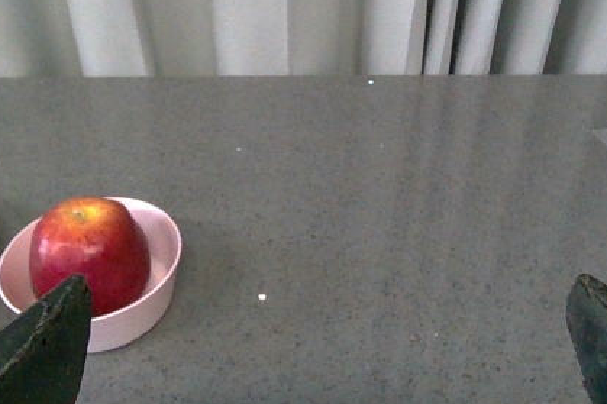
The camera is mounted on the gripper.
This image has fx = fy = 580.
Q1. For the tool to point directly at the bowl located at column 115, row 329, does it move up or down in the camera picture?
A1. Down

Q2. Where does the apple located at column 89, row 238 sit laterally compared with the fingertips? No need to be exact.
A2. Left by 128 millimeters

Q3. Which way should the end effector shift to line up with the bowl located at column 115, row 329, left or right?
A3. Left

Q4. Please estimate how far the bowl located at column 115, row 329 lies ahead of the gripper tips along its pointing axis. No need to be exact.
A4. About 185 millimeters

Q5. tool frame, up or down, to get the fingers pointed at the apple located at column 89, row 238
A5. Down

